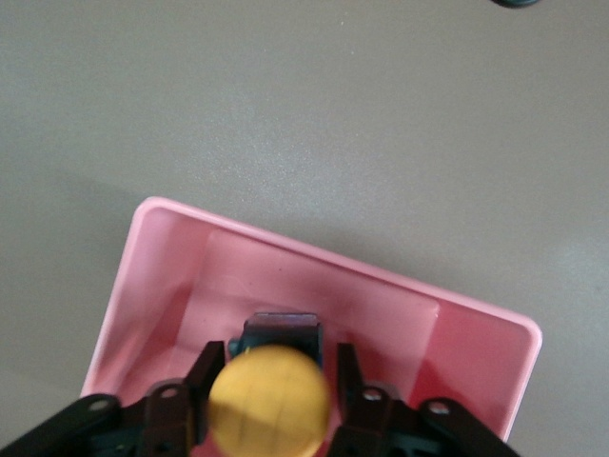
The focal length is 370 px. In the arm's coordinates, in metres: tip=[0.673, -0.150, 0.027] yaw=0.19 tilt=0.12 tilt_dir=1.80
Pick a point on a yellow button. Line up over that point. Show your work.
Yellow button: pixel (270, 400)
Where the gripper would land: (282, 364)
Gap right in the picture ≈ -0.001 m
Gap up in the picture ≈ 0.006 m, ignoring height (the point only appears below the landing spot because of the viewpoint)
Picture right, in the arm's axes = (cos(yaw), sin(yaw)) = (cos(0.19), sin(0.19)) = (0.982, 0.189)
Picture up, in the arm's axes = (-sin(yaw), cos(yaw)) = (-0.189, 0.982)
Move = gap right · picture right + gap up · picture up = -0.001 · (0.982, 0.189) + 0.006 · (-0.189, 0.982) = (-0.002, 0.006) m
Goal = tip + move = (0.673, -0.150) + (-0.002, 0.006) = (0.671, -0.144) m
Distance to move = √((-0.002)² + 0.006²) = 0.006 m
Lined up already (within 0.02 m)? 0.006 < 0.02, so yes
